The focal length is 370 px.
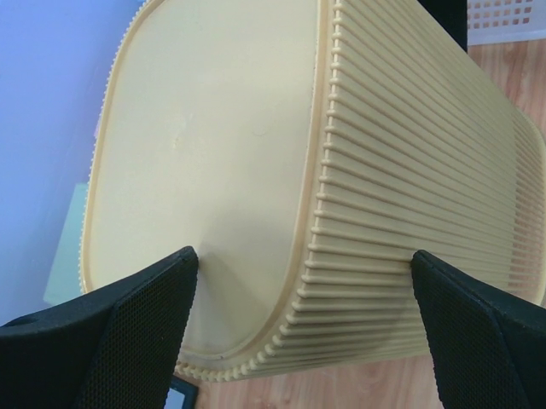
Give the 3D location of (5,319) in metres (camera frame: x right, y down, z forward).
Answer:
(-0.412, 0.178, 0.601)

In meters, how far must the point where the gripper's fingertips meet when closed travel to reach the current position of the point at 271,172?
0.037

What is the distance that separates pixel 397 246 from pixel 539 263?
0.651ft

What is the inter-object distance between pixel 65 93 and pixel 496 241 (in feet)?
2.167

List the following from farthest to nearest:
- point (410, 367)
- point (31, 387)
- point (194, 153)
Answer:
point (410, 367) > point (194, 153) > point (31, 387)

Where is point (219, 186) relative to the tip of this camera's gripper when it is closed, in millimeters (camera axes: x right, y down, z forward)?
(-34, -27, 3)

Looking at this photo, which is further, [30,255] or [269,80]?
[30,255]

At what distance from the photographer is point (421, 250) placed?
13.8cm

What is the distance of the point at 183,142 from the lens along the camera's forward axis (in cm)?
17.5

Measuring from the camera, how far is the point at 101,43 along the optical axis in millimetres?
665

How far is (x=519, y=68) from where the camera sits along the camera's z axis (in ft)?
1.328

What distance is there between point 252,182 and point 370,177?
43mm

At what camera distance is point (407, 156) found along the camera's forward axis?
0.489 ft

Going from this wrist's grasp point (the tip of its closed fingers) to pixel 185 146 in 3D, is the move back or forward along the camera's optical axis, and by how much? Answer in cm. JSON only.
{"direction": "forward", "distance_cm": 2.4}

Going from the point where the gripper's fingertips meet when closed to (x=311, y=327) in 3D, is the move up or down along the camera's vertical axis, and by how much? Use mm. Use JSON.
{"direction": "down", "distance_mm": 22}

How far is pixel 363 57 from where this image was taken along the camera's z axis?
131 mm

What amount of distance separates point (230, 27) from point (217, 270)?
0.346 feet

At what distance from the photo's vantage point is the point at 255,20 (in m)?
0.155

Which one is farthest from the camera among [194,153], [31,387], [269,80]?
[194,153]

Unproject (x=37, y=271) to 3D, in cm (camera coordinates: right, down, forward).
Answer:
(-38.2, 10.9, 62.9)

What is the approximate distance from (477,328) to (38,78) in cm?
68.7

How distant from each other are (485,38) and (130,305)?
0.502 m

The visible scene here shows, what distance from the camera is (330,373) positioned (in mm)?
434

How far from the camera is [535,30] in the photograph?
40.0 cm

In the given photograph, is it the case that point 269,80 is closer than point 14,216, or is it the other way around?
point 269,80

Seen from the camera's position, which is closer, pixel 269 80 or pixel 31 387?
pixel 31 387

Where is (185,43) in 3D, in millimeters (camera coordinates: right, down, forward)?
(-43, -80, 188)
